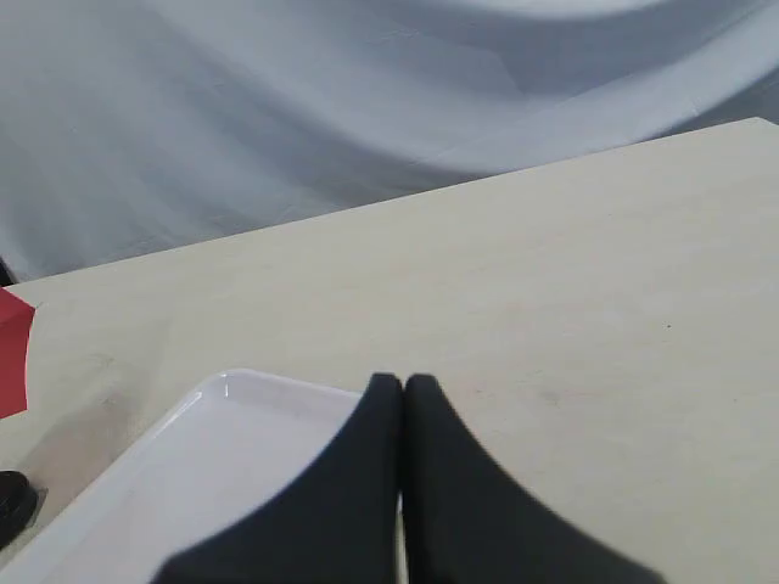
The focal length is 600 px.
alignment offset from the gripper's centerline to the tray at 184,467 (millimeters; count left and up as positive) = [+129, -182]
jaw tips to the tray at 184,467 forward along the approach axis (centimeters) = 21.9
